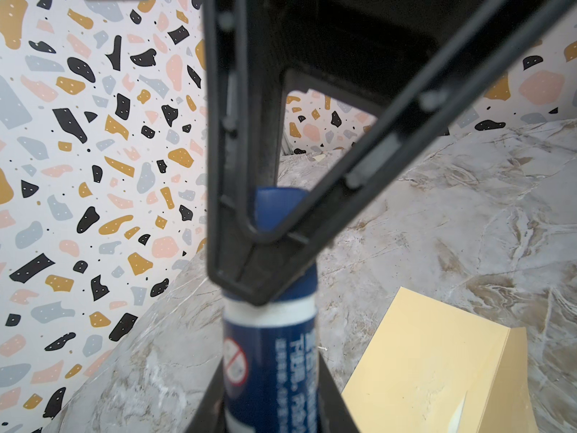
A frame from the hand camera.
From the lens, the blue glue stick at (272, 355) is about 6 centimeters away.
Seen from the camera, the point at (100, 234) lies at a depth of 46 centimeters.
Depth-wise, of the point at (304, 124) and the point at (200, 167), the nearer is the point at (200, 167).
